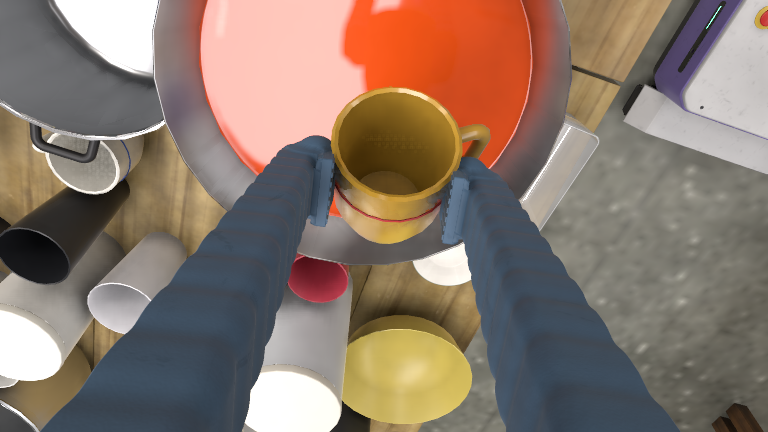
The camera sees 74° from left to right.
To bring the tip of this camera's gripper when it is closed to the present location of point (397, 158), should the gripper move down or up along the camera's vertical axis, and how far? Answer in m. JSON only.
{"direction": "up", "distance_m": 0.025}

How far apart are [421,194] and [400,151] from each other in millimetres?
94

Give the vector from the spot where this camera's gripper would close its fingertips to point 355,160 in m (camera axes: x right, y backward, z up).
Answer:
(-0.023, -0.053, 0.022)

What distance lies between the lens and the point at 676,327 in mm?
1845

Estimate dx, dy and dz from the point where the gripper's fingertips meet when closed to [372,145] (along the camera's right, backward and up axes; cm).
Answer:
(-1.1, -5.1, 3.3)

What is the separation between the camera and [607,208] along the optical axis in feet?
5.223

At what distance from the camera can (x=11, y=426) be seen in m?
0.919

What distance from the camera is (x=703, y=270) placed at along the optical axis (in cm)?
170.4

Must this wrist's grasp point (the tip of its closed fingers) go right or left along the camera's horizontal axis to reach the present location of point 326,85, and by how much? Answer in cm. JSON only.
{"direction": "left", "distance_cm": 5.3}

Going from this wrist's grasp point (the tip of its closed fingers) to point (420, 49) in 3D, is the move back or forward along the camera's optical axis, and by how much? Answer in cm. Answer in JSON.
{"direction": "forward", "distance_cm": 11.4}

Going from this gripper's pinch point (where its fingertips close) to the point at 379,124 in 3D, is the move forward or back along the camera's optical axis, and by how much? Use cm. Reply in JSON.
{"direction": "forward", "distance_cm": 2.7}

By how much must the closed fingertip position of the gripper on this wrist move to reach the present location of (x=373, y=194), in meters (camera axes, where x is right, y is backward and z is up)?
(-0.009, 0.030, -0.005)

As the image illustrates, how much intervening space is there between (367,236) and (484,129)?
101 millimetres

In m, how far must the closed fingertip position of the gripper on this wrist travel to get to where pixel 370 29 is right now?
0.173

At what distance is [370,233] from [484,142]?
0.093 m

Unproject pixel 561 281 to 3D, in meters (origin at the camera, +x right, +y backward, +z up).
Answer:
(0.052, -0.149, -0.019)

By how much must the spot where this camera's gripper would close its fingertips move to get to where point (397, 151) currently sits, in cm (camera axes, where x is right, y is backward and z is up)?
(0.7, -5.9, 2.9)

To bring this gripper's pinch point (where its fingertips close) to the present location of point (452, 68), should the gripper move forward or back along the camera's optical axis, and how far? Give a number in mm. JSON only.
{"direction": "forward", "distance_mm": 121}

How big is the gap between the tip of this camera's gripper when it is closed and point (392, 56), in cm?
16.6

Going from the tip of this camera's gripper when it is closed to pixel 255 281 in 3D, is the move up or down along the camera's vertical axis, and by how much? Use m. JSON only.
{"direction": "down", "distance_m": 0.033}
